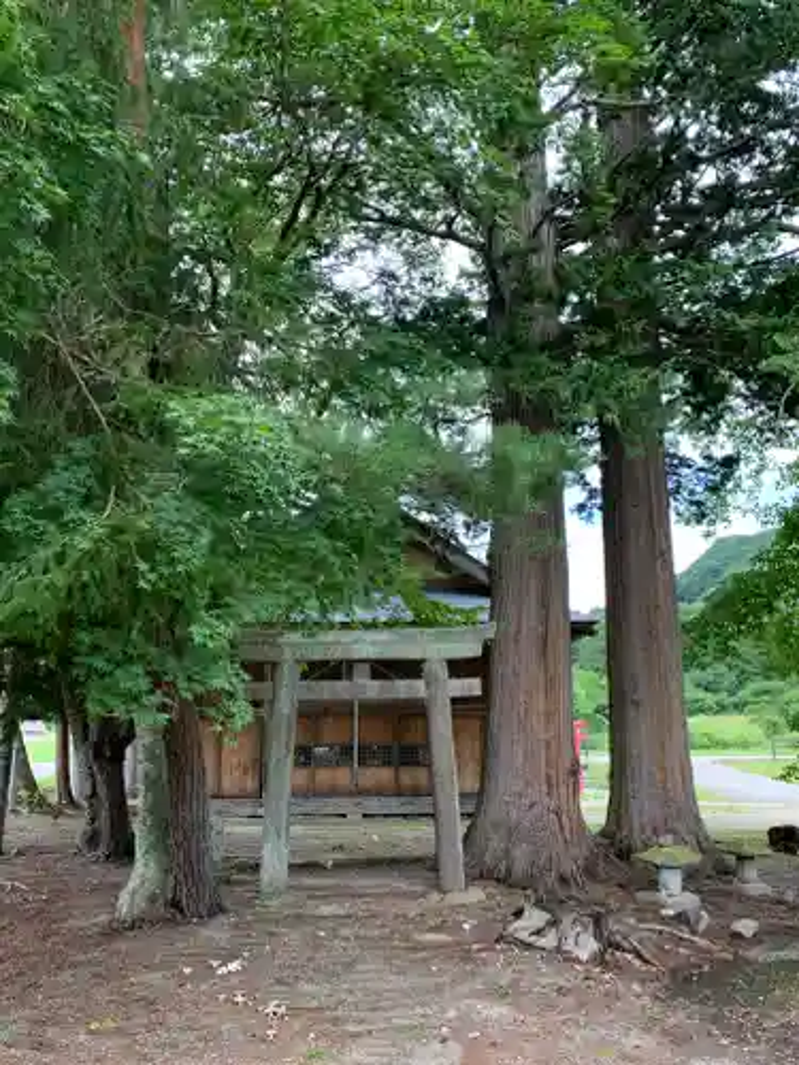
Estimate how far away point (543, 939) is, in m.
7.031
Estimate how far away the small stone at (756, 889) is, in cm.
910.9
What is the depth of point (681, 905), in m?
8.016
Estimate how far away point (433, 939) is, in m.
7.352
